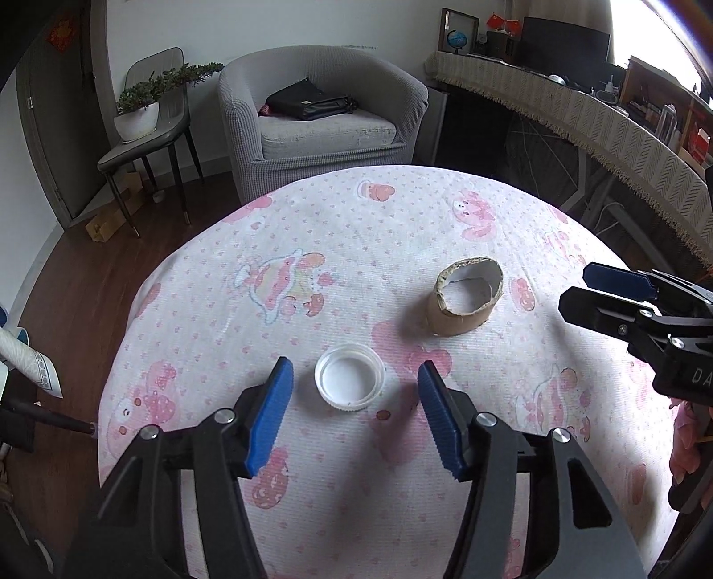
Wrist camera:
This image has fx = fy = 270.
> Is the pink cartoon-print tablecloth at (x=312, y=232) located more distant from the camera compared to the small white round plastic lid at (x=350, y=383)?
Yes.
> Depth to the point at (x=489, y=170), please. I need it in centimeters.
The camera sees the point at (x=489, y=170) at a depth of 136.8 cm.
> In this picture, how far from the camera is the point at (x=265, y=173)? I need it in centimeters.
From the viewpoint of this photo, the point at (x=265, y=173) is 79.2 cm away.
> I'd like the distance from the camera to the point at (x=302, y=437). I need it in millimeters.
The point at (x=302, y=437) lies at roughly 106 mm from the camera.
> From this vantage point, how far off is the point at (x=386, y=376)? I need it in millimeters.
The point at (x=386, y=376) has a depth from the camera of 127 mm.
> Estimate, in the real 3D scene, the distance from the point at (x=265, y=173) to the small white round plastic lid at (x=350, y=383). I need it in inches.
A straight line from the point at (x=265, y=173) to the small white round plastic lid at (x=350, y=383) would be 33.4 in long.
